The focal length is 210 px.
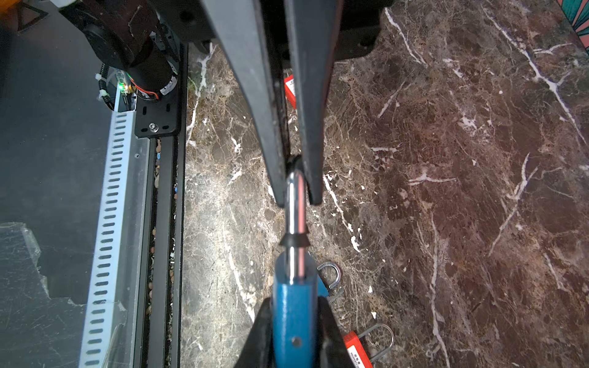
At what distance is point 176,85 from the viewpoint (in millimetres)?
361

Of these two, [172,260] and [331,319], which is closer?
[331,319]

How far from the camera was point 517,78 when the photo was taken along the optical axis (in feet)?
1.154

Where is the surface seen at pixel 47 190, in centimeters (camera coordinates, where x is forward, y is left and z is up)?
(32.6, 38.5, -0.2)

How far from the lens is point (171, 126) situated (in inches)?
13.42

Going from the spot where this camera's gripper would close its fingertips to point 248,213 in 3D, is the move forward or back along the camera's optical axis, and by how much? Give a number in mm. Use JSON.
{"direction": "forward", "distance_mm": 215}

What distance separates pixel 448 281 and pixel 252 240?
0.890 ft

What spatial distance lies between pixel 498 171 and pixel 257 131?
404 millimetres

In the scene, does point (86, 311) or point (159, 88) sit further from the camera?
point (159, 88)

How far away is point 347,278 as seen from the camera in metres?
0.283

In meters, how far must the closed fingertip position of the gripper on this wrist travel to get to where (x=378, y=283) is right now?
0.230

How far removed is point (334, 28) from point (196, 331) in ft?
1.099

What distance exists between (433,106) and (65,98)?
2.096 feet

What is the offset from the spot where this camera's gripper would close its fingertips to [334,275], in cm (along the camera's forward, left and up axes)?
(18.9, -5.8, -6.0)

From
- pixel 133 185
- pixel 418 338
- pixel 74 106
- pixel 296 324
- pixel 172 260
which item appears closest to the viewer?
pixel 296 324

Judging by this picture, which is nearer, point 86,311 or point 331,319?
point 331,319

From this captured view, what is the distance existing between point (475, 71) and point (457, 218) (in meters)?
0.250

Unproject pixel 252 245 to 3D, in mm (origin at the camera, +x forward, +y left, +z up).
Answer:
(298, 56, -75)

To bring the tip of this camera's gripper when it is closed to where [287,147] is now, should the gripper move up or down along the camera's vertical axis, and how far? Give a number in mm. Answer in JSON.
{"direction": "up", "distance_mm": 65}

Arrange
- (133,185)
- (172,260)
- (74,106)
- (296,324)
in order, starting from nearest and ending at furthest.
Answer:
(296,324), (172,260), (133,185), (74,106)

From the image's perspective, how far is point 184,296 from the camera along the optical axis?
0.284 meters

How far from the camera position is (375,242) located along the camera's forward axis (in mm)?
293

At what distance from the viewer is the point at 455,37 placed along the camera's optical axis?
379mm

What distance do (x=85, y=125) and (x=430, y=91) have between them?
59.0 cm

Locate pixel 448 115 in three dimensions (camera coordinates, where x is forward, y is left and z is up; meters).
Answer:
(0.339, -0.255, 0.112)

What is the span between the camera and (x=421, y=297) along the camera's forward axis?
273 mm

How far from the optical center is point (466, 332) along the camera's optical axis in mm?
262
